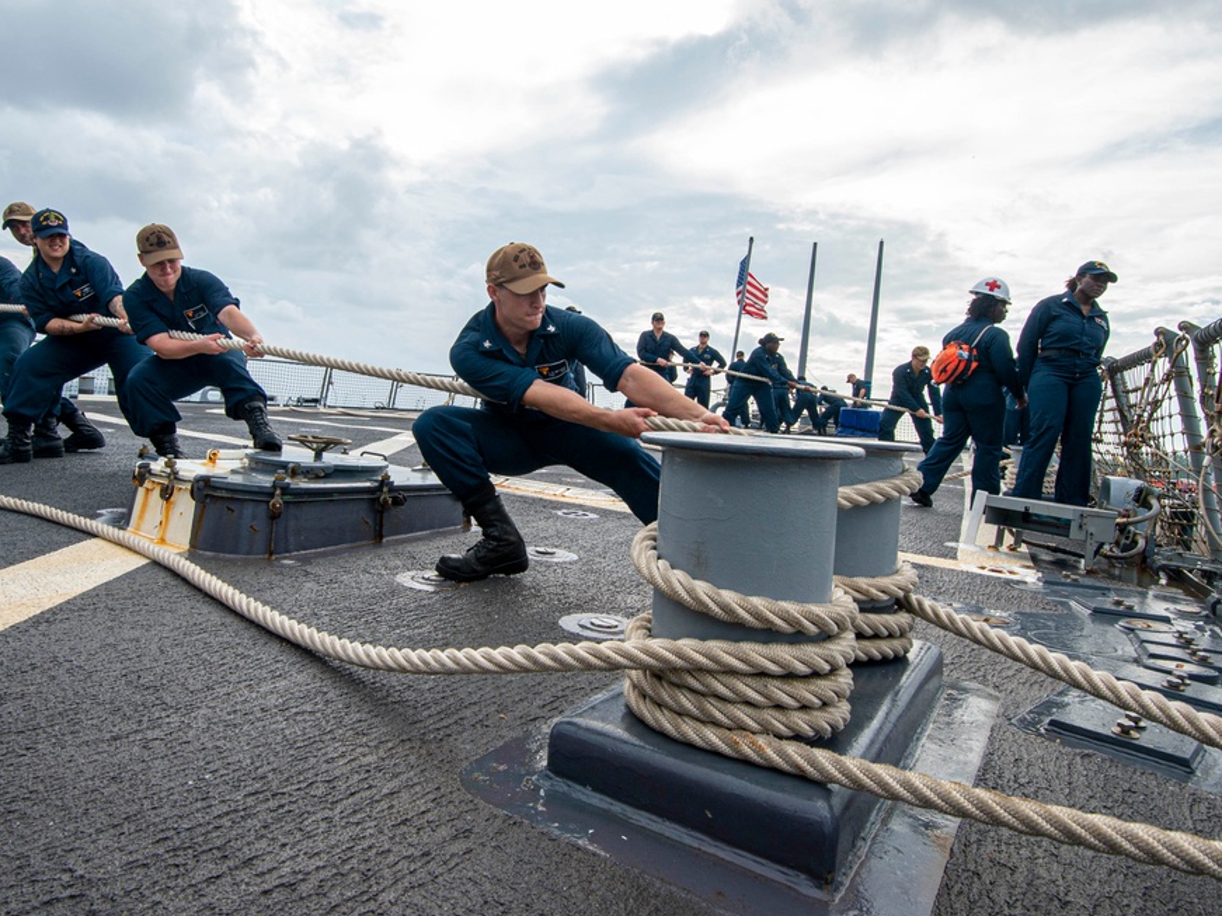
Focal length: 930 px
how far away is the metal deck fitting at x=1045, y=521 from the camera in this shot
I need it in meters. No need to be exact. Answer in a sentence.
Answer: I'd say 4.9 meters.
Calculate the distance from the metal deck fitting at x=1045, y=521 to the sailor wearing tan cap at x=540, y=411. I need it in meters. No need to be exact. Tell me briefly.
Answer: Just about 3.0 meters.
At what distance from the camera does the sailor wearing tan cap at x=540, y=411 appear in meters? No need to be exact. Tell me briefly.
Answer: Close to 3.7 meters.
